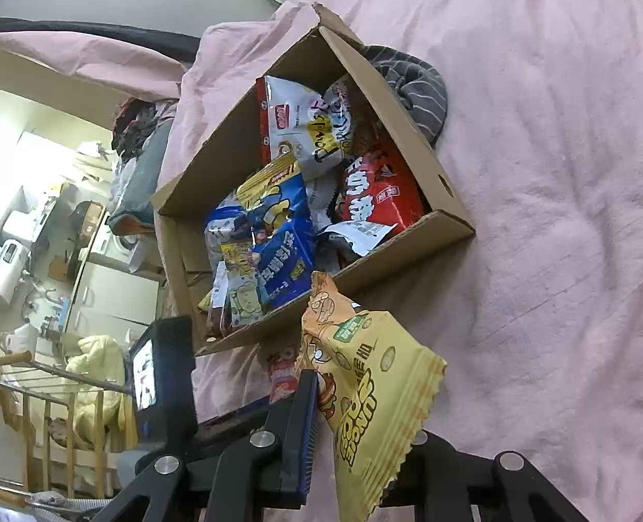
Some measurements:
Operator: What distance separates pixel x=305, y=517 from the yellow crimped snack bag at x=377, y=408?
Robot: 23.4 cm.
Operator: What distance separates pixel x=533, y=291 from pixel x=430, y=138?
Robot: 16.6 cm.
Operator: What distance separates pixel x=352, y=163 from pixel x=151, y=283?
Robot: 291.6 cm.
